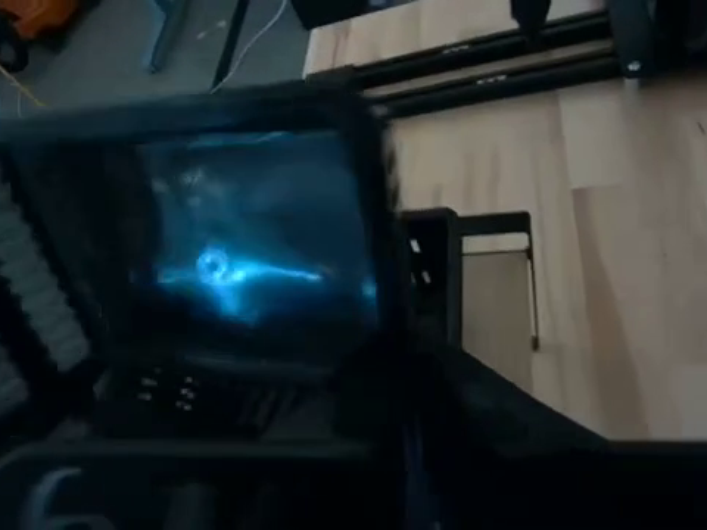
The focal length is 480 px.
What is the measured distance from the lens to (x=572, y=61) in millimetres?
434

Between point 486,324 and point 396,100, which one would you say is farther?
point 396,100

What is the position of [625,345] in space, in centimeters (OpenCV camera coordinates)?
(19.0, 5.6, 32.5)

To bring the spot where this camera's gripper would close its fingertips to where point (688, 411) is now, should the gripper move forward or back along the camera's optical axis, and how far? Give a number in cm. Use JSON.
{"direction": "forward", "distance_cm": 18.6}

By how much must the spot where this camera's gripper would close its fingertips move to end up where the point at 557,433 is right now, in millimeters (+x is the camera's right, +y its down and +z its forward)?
(13, 1, -49)

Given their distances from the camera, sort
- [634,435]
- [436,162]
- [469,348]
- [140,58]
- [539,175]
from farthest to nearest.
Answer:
[140,58] → [436,162] → [539,175] → [634,435] → [469,348]

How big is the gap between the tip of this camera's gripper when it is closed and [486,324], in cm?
11.8

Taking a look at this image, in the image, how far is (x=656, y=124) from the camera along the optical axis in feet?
1.28

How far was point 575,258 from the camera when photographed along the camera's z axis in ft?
1.20

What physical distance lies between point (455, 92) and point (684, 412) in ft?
1.10

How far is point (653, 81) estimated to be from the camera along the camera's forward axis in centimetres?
41.0

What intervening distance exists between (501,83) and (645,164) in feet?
0.50

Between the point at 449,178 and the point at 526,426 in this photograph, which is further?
the point at 449,178

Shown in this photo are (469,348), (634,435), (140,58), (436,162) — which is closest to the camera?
(469,348)

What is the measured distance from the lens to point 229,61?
2177 mm

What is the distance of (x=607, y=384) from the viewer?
318mm

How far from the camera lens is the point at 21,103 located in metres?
2.69

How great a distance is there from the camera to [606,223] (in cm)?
36.9

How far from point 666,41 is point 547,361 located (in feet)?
0.96

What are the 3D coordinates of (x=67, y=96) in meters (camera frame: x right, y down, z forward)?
(-1.516, -0.893, 2.555)

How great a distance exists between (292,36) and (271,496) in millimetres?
2320

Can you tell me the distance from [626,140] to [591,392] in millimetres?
217

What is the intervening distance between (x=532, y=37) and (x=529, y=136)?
10.3 centimetres

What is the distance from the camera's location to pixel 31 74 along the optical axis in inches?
111.34

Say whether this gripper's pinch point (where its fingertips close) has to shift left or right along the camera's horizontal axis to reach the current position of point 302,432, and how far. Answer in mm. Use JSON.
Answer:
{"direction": "left", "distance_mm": 20}

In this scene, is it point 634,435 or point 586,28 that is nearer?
point 634,435

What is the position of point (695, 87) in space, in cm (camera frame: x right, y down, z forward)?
(28.9, -15.0, 39.2)
